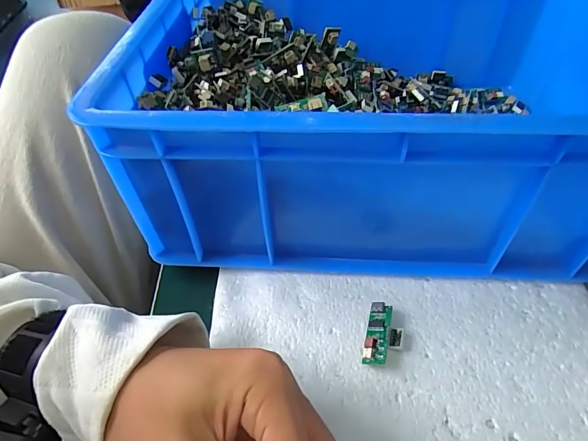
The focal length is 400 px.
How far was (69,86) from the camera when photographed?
0.996 feet

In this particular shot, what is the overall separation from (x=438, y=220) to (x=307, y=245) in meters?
0.09

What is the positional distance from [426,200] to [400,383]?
108 mm

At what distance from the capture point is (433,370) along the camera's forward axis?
9.27 inches

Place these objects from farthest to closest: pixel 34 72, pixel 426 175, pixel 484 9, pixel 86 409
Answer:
1. pixel 484 9
2. pixel 34 72
3. pixel 426 175
4. pixel 86 409

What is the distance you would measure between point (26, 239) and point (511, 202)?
33.8 cm

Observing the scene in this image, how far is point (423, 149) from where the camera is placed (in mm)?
199

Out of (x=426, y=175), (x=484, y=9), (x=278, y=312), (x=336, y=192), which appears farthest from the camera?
(x=484, y=9)

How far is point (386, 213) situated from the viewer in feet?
0.81

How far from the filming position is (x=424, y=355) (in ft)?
0.79

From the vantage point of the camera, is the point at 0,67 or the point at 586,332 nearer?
the point at 586,332

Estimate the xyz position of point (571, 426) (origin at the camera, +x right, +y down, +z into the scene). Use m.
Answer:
(0.150, 0.111, 0.214)

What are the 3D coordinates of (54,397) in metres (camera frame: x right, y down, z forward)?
(-0.111, 0.082, 0.184)

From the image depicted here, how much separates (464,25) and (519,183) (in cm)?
24.1

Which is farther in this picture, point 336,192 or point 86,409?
point 336,192

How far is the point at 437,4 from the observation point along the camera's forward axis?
36.5 centimetres

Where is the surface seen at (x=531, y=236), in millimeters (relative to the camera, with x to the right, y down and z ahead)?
(151, 10, 252)

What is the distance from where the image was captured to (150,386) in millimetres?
171

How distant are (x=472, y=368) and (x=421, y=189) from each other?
112 millimetres

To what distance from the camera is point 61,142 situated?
30.4 centimetres

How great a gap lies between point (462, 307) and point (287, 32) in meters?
0.27

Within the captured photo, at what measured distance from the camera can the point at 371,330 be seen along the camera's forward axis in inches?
9.68

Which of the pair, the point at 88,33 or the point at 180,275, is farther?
the point at 88,33
